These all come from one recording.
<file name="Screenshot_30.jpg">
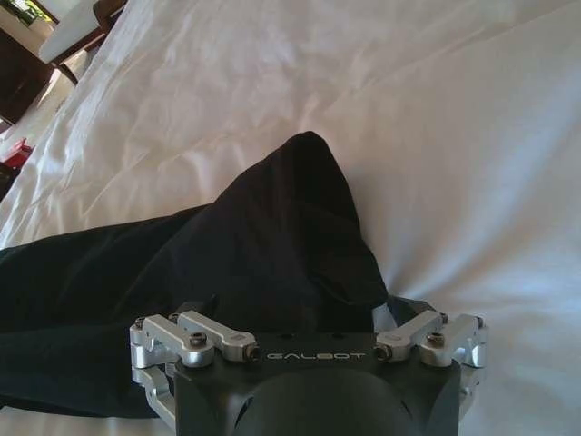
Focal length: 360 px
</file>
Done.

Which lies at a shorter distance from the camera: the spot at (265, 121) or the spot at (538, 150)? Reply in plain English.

Should be the spot at (538, 150).

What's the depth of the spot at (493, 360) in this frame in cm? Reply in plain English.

Looks like 16.9 cm.

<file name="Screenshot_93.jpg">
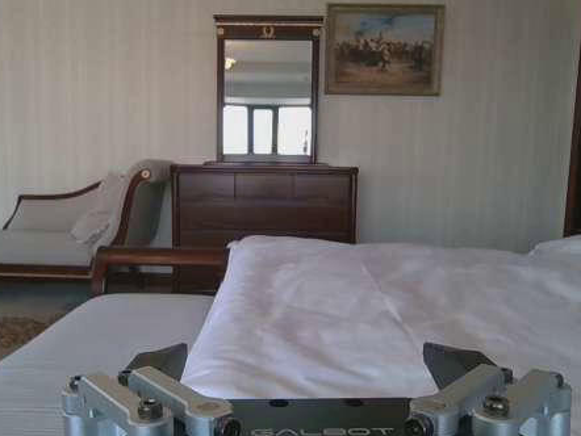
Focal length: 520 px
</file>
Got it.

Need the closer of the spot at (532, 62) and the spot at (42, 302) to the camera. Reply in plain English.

The spot at (42, 302), it seems.

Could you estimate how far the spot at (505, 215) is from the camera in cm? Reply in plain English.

Estimated at 374.2 cm.

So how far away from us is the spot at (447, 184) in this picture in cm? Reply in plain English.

About 372.1 cm from the camera.

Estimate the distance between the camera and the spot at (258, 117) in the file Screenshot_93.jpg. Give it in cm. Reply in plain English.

It's 363.1 cm away.

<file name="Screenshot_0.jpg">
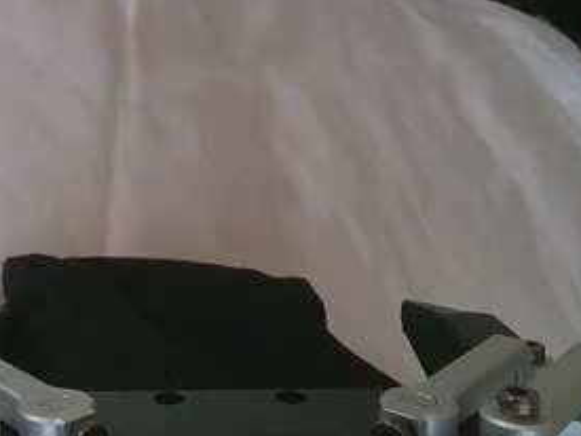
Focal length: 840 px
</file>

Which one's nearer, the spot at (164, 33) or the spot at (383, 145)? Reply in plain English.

It's the spot at (164, 33).

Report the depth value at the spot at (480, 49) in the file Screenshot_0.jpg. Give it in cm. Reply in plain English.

112.7 cm from the camera.

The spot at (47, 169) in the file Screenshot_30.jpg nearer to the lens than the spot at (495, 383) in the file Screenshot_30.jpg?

No

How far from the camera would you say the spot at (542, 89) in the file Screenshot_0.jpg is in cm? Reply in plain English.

Roughly 130.4 cm.

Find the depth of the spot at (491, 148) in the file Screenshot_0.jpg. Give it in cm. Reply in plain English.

Approximately 75.5 cm.

